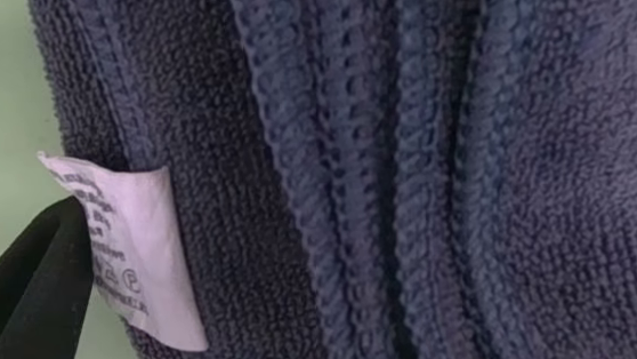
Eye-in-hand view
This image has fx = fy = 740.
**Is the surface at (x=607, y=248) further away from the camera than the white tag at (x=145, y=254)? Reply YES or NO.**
NO

